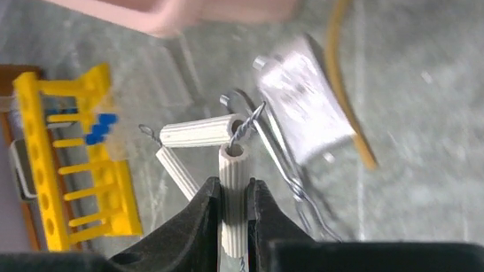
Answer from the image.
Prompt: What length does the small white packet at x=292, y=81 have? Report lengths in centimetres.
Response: It's about 9.5 cm long.

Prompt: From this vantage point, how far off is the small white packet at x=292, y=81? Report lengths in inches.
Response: 12.7 in, roughly.

